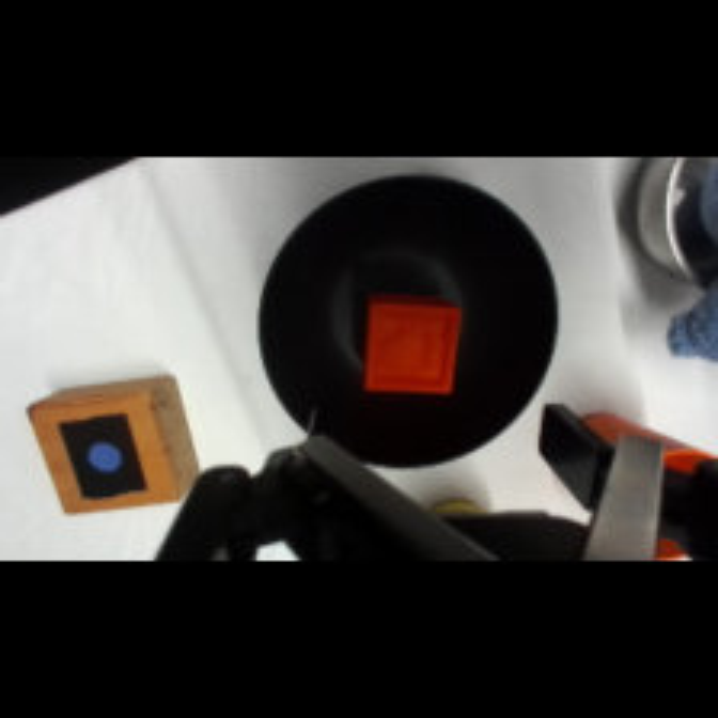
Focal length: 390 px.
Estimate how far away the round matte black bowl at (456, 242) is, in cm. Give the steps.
Actual size: about 17.2 cm
Edges: (280, 254), (538, 383)
Size in the image = sqrt((538 - 280)^2 + (383 - 254)^2) = 288 px
Depth = focal length * actual size / size in the image = 390 * 17.2 / 288 = 23.3 cm
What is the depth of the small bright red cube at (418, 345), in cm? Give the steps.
Actual size: about 4.9 cm
Edges: (371, 343), (457, 348)
Size in the image = sqrt((457 - 371)^2 + (348 - 343)^2) = 86 px
Depth = focal length * actual size / size in the image = 390 * 4.9 / 86 = 22.2 cm
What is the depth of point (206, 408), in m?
0.30
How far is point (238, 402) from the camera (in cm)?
30.4
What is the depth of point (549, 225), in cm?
27.1
